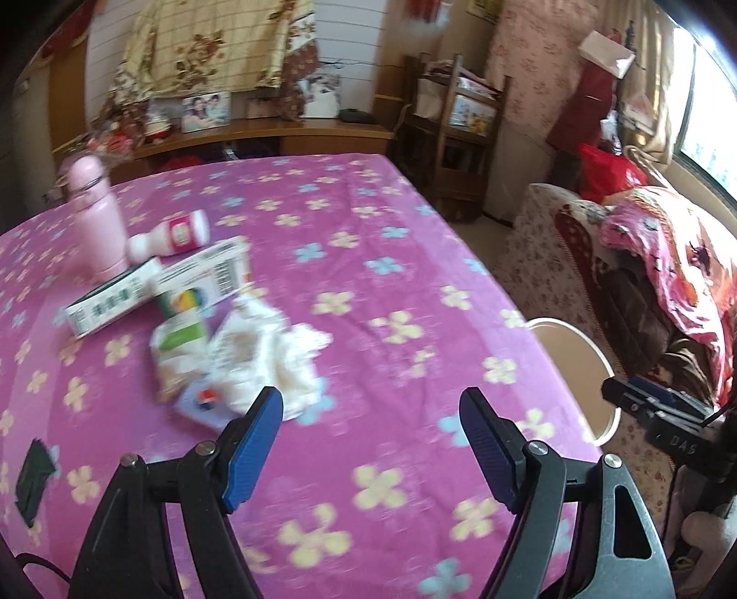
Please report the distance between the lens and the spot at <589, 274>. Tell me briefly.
The depth is 0.613 m.
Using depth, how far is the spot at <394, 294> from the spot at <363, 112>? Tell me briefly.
That's roughly 1.544 m.
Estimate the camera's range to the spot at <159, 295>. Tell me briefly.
The depth is 0.208 m.
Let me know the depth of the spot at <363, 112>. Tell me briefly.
Around 1.408 m.
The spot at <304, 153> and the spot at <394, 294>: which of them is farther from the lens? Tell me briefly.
The spot at <304, 153> sits farther back.
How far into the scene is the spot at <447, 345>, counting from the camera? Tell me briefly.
The spot at <447, 345> sits about 0.276 m away.
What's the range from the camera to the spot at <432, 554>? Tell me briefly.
The camera is 0.134 m from the spot at <432, 554>.
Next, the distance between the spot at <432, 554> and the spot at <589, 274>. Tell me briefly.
They're about 0.782 m apart.
